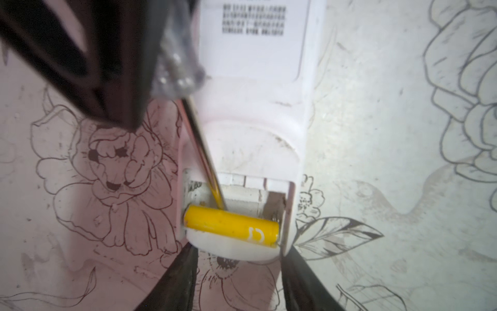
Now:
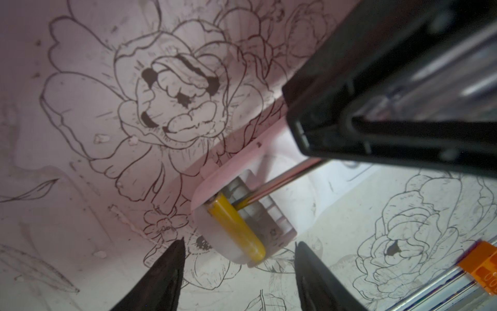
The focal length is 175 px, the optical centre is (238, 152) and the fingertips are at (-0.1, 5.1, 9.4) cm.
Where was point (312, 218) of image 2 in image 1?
[291, 154]
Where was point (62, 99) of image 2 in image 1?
[65, 210]
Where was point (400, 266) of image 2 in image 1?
out of view
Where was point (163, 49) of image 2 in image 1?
[88, 131]
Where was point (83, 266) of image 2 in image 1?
out of view
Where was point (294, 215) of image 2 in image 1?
[268, 168]
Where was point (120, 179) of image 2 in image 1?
[126, 243]
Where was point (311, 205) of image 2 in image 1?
[275, 142]
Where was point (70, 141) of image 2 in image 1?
[85, 235]
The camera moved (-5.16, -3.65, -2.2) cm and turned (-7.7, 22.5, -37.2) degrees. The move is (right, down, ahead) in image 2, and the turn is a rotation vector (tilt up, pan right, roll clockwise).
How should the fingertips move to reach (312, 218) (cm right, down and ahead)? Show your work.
Match in image 1: (291, 154)
Lens distortion: small
Without the rotation = (291, 154) rotated by (7.7, -22.5, 37.2) degrees = (221, 141)
Shift in x = 221 − 312 = -91 px
Pixels from centre = 221 − 238 = -17 px
Depth = (focal length × move right − pixels from centre × move ahead) ÷ shift = (175 × (-5.16) − (-17) × (-2.2)) ÷ (-91) = (-903 − 37.4) ÷ (-91) = -940.4 ÷ (-91) = 10.3 cm
Right of the camera ≈ 4.3 cm
Down from the camera ≈ 3.7 cm
Offset = (right, down, depth) − fingertips = (4.3, 3.7, 10.3) − (-0.1, 5.1, 9.4) = (4.4, -1.4, 0.9) cm
If I closed now, would that point be between the fingertips? maybe
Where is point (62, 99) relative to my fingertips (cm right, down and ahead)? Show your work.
Match in image 1: (65, 210)
Lens distortion: small
Without the rotation = (65, 210) rotated by (7.7, -22.5, 37.2) degrees = (-172, -26)
Shift in x = -172 − 62 = -234 px
Pixels from centre = -172 − 238 = -410 px
Depth = (focal length × move right − pixels from centre × move ahead) ÷ shift = (175 × (-5.16) − (-410) × (-2.2)) ÷ (-234) = (-903 − 902) ÷ (-234) = -1805 ÷ (-234) = 7.7 cm
Right of the camera ≈ -7.7 cm
Down from the camera ≈ -2.1 cm
Offset = (right, down, depth) − fingertips = (-7.7, -2.1, 7.7) − (-0.1, 5.1, 9.4) = (-7.6, -7.2, -1.7) cm
If I closed now, would that point be between the fingertips? no
